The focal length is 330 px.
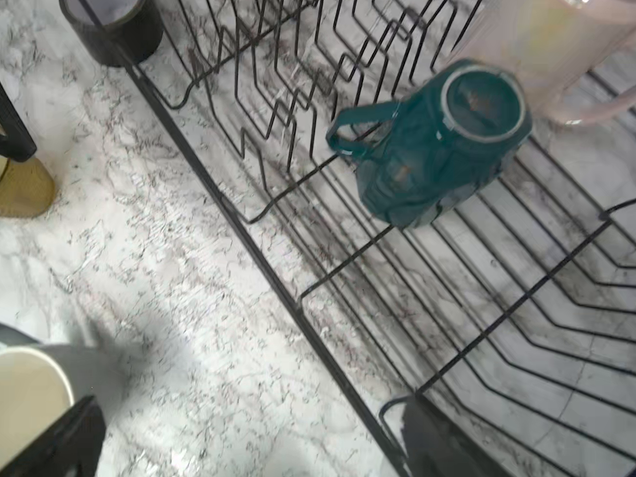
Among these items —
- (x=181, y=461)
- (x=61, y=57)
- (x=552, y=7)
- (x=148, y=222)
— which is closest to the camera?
(x=552, y=7)

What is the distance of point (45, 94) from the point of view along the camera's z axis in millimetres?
318

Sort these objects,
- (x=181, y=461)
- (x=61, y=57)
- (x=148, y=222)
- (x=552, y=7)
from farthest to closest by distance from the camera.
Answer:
(x=61, y=57) > (x=148, y=222) > (x=181, y=461) > (x=552, y=7)

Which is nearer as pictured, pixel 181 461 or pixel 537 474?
pixel 181 461

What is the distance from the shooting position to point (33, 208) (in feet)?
0.874

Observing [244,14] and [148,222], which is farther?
[244,14]

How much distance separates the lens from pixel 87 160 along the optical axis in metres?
0.308

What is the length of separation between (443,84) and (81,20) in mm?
344

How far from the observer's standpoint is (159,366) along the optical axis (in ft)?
0.906

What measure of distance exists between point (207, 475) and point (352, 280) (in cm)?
20.0

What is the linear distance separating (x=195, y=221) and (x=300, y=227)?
10.5 cm

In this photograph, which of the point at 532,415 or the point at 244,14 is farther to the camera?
the point at 244,14

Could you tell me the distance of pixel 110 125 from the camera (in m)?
0.321

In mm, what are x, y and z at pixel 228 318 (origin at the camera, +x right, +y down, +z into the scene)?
(-85, 69, 296)

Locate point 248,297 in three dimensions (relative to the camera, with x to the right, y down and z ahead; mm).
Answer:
(-67, 52, 304)

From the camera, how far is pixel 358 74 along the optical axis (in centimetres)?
37.6

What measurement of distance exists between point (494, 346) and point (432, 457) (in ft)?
0.872

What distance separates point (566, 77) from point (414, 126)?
0.138m

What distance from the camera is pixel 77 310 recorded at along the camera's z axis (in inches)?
10.76

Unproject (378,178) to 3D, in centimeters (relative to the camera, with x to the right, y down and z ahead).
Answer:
(4.3, -4.3, 26.6)

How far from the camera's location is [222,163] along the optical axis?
1.082 ft

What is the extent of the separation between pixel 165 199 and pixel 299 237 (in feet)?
0.464

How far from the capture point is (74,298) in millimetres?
275
